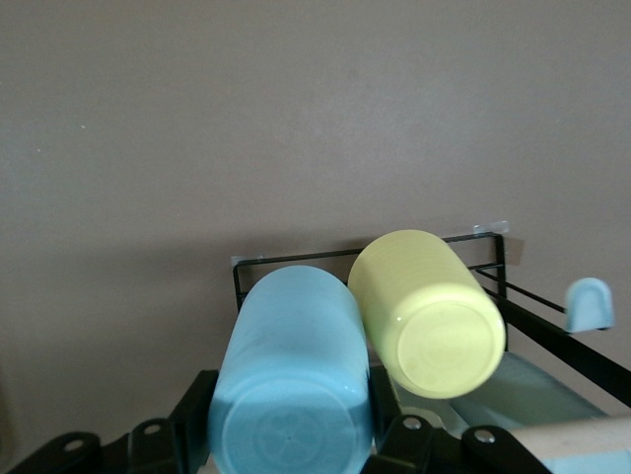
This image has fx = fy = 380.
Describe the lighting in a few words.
Dim and soft, with faint shadows on the wall.
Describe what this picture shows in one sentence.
A light blue cup and a yellow cup rest upside down on a black wire rack against a plain wall, with black gripper parts at the bottom of the view.
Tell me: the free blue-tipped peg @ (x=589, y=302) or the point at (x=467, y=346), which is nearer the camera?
The point at (x=467, y=346) is the nearer one.
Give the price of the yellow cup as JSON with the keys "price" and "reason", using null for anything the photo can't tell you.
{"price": null, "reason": "The photo doesn't show what the cup costs."}
